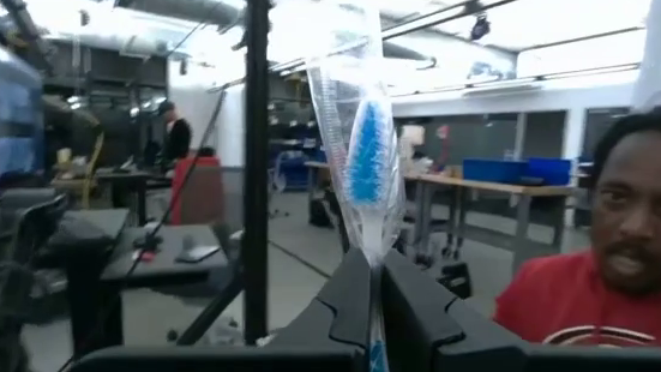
Range to the wrapped blue-bristled toothbrush @ (368, 155)? Say it as you would aloud. nine centimetres
Range to the surface at (602, 73)? Say it as you would aloud. four hundred thirty-two centimetres
Range to the surface at (55, 216)? Say it as you would aloud. sixty centimetres
Range to the surface at (362, 217)? Say it as you would aloud. nine centimetres
